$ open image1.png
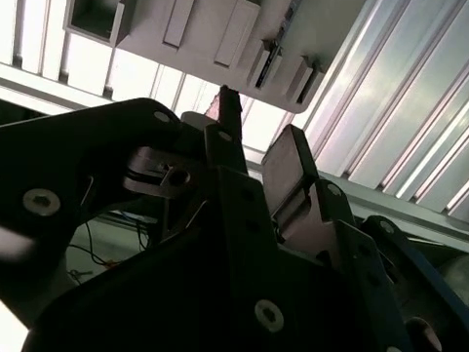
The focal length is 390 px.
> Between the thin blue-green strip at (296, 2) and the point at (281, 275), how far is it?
25.8 centimetres
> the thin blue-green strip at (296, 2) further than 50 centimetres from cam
no
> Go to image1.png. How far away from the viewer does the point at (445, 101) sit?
33.3 centimetres
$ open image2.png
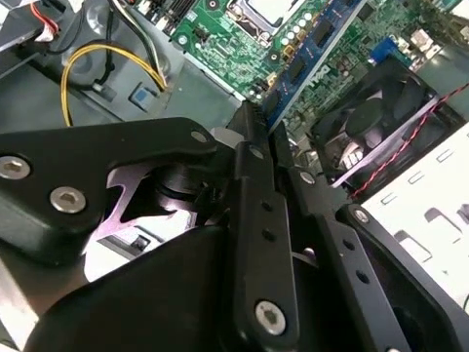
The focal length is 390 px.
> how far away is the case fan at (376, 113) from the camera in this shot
28.2 centimetres
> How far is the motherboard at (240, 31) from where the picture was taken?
35.0 centimetres
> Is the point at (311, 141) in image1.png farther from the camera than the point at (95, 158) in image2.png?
yes
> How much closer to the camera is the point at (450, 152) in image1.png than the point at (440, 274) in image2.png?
18.0 centimetres
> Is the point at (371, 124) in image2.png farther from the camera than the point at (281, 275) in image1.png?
yes
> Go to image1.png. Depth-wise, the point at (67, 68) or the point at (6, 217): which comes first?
the point at (6, 217)
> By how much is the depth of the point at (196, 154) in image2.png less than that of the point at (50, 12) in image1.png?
19.4 centimetres
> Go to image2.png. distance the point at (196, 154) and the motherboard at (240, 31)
27.7 centimetres
